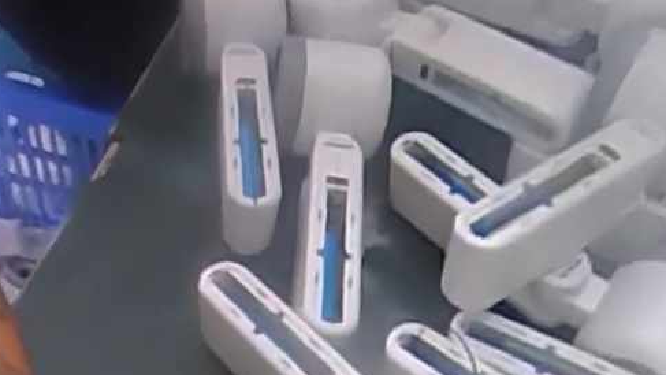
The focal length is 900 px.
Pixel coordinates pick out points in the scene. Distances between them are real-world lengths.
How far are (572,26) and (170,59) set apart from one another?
19.9cm

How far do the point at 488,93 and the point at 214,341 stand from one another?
166 millimetres

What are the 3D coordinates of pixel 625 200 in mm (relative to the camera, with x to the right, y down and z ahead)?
(117, 6, 379)

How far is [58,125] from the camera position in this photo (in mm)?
860

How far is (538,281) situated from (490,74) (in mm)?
101

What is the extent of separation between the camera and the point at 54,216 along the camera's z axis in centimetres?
100.9

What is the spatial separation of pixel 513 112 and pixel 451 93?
1.23 inches

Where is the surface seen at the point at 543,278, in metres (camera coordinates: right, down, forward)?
(0.083, 0.037, 0.371)

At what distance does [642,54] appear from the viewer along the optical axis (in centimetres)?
37.3

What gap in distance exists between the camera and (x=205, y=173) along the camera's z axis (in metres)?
0.449

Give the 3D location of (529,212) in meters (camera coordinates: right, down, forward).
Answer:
(0.071, 0.009, 0.338)

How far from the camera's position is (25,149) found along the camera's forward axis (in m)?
0.920

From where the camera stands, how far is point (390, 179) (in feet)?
1.362

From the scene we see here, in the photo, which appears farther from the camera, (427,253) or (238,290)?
(427,253)

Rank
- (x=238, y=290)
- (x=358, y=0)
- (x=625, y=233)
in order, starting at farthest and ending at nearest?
(x=358, y=0) → (x=625, y=233) → (x=238, y=290)

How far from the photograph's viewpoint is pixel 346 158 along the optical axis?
39.4 centimetres

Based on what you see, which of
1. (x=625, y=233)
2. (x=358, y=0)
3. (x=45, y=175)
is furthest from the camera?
(x=45, y=175)

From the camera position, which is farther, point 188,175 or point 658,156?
point 188,175

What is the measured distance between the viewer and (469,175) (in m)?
0.399

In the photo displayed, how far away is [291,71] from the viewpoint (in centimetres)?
44.2

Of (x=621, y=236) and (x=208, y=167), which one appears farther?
(x=208, y=167)

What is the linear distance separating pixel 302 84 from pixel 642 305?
182 mm
